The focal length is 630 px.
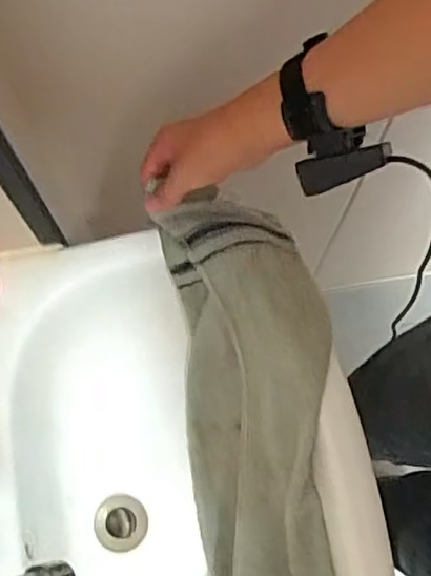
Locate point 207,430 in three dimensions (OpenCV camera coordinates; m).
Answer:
(-0.009, 0.159, 0.687)

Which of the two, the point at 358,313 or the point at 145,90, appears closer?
the point at 145,90

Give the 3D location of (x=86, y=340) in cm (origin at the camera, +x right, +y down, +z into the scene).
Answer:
(-13.3, 5.4, 64.4)

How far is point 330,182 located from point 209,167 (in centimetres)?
10.5

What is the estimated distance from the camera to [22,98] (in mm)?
654

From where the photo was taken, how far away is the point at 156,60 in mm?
639

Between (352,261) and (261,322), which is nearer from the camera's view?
(261,322)

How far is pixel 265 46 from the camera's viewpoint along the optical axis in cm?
63.7

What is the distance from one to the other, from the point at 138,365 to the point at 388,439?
0.947ft

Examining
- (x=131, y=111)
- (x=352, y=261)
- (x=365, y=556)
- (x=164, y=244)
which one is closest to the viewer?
(x=365, y=556)

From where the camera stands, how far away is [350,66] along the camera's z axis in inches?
17.27

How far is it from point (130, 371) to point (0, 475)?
176mm

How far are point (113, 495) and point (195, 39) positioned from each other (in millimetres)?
477

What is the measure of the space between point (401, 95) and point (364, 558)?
39.4 cm

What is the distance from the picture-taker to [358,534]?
568 millimetres

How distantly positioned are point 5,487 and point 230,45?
0.47 metres

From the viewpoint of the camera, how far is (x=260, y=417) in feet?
2.03

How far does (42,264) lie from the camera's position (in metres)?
0.62

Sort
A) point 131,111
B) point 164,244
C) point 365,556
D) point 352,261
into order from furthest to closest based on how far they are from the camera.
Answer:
point 352,261
point 131,111
point 164,244
point 365,556

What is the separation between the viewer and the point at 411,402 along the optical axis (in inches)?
26.32

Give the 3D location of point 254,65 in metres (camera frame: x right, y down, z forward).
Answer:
(0.038, -0.218, 0.663)

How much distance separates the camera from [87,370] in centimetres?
65.7

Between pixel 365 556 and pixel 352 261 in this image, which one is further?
pixel 352 261
